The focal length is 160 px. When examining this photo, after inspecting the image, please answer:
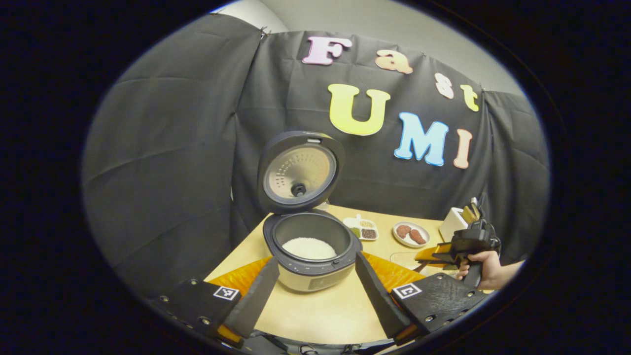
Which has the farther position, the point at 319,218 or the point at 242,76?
the point at 242,76

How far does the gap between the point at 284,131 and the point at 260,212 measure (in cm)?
61.3

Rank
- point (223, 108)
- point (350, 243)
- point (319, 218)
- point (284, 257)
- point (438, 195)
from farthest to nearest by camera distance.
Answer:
1. point (438, 195)
2. point (223, 108)
3. point (319, 218)
4. point (350, 243)
5. point (284, 257)

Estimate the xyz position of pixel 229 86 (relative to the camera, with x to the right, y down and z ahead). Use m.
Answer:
(-0.485, -0.601, 0.624)

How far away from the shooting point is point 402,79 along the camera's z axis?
0.641 meters

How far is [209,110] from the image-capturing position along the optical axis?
0.579 m

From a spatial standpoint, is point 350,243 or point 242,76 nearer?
point 350,243

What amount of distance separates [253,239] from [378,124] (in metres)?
0.874

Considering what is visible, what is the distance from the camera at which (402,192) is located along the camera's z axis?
0.879 m

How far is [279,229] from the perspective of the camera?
0.408 m

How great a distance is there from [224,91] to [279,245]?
2.883 ft

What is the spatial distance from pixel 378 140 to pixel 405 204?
0.501m

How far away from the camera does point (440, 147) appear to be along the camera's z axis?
0.738 metres

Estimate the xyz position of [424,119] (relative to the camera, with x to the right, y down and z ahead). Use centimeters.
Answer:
(64.6, -41.8, 70.6)

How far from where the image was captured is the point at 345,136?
31.73 inches

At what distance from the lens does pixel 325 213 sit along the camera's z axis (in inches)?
19.94

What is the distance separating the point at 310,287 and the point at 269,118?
34.66 inches

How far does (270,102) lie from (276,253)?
32.87 inches

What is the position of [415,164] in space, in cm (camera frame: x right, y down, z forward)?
(59.7, -11.6, 81.1)

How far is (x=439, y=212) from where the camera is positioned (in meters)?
0.899

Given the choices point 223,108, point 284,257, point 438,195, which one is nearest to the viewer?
point 284,257

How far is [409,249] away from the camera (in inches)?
21.11
